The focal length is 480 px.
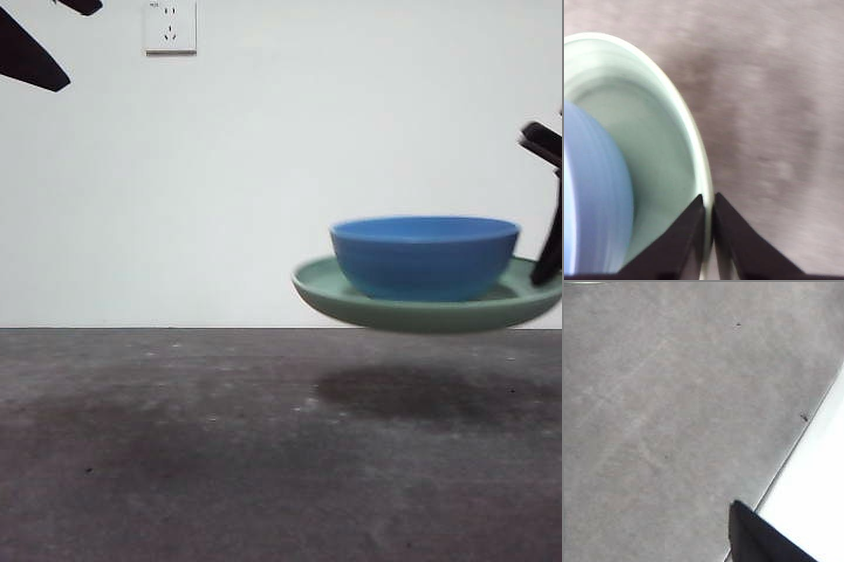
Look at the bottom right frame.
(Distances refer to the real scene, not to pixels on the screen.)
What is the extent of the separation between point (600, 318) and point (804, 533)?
239 millimetres

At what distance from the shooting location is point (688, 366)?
1.341ft

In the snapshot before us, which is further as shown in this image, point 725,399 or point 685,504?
point 725,399

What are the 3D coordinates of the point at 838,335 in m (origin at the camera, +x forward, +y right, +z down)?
(0.526, 0.140, -0.092)

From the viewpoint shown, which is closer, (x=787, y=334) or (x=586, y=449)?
(x=586, y=449)

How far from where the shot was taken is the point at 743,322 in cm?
46.2

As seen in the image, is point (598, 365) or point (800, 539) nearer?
point (598, 365)

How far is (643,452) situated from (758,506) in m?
0.105

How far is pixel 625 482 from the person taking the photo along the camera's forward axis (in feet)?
1.117

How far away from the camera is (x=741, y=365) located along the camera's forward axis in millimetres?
440

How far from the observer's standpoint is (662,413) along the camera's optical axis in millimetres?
378

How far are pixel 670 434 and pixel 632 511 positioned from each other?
7.0 cm

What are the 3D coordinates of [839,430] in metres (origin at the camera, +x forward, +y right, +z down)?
(0.470, 0.125, 0.007)

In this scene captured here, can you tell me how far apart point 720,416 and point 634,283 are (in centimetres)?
13.7

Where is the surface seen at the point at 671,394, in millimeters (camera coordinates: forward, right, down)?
(390, -26, -23)

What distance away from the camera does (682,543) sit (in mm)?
347

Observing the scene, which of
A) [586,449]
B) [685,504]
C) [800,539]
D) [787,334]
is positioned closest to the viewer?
[586,449]

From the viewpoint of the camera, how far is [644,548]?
331mm

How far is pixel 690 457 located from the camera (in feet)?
1.237

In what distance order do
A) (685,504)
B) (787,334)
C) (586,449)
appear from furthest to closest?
(787,334) → (685,504) → (586,449)

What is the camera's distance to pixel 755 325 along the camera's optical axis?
0.469 metres

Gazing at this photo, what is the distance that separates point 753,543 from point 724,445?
297mm

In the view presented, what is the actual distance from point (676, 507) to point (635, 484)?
3.6cm
